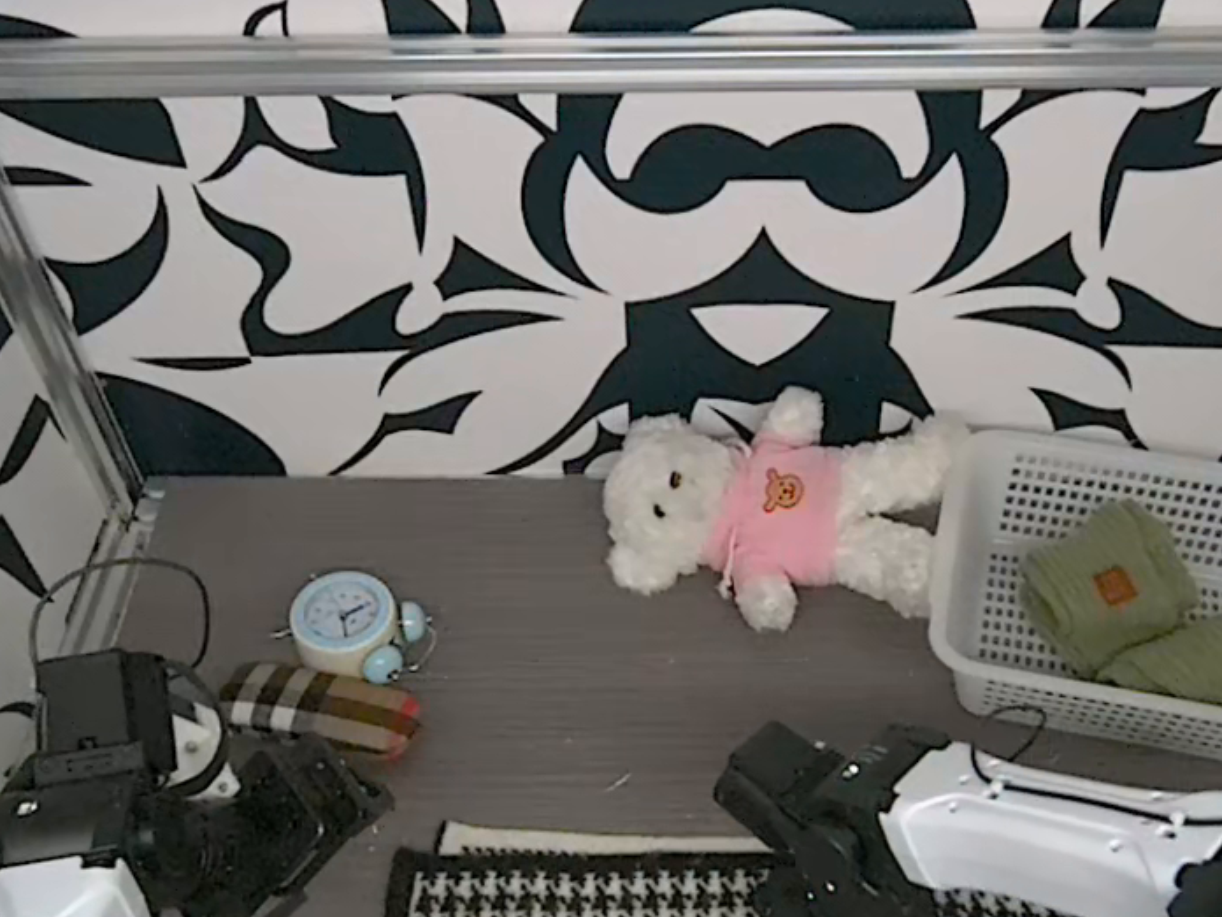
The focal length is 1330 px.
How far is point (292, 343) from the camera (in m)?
1.148
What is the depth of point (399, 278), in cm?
110.4
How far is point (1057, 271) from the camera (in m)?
1.105
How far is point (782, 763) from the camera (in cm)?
77.5
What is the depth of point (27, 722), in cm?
111.6
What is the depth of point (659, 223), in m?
1.065
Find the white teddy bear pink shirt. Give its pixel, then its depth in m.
(778, 508), 1.093 m
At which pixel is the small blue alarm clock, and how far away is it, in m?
(337, 619), 1.065 m
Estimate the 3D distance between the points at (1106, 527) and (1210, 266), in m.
0.246
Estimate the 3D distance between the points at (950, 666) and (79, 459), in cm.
79.4
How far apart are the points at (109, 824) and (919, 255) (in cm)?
77.9
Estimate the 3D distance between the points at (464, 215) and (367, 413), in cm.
22.3
